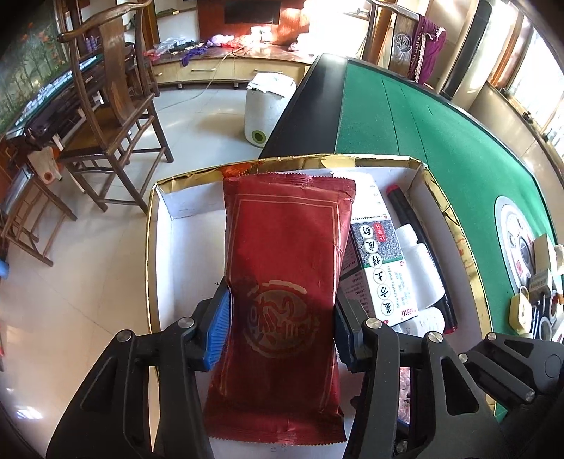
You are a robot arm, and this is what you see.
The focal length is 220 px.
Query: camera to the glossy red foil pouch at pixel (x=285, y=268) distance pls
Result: The camera is 3.9 in from the glossy red foil pouch at pixel (x=285, y=268).
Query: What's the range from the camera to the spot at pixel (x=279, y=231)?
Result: 4.2 in or so.
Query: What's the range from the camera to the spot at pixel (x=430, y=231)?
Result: Around 6.7 in.
